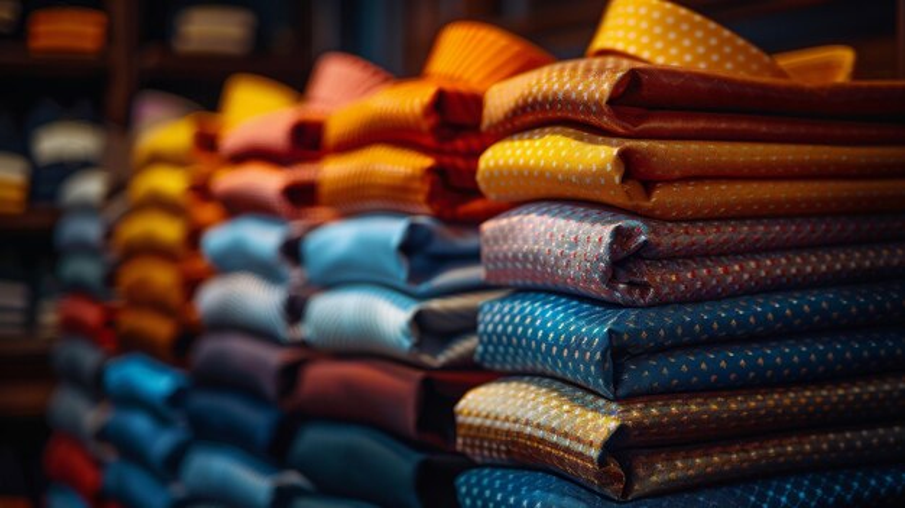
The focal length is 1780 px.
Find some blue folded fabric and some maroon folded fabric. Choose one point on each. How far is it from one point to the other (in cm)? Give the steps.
Blue folded fabric: at (395, 254), depth ≈ 177.2 cm
Maroon folded fabric: at (386, 397), depth ≈ 176.0 cm
Offset in the image plane ≈ 14.2 cm
Depth offset = 177.2 - 176.0 = 1.2 cm
Distance = sqrt(offset in the image plane^2 + depth offset^2) = sqrt(14.2^2 + 1.2^2) = 14.3 cm
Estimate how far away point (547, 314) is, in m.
1.555
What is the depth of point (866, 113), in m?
1.577
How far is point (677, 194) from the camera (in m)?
1.487
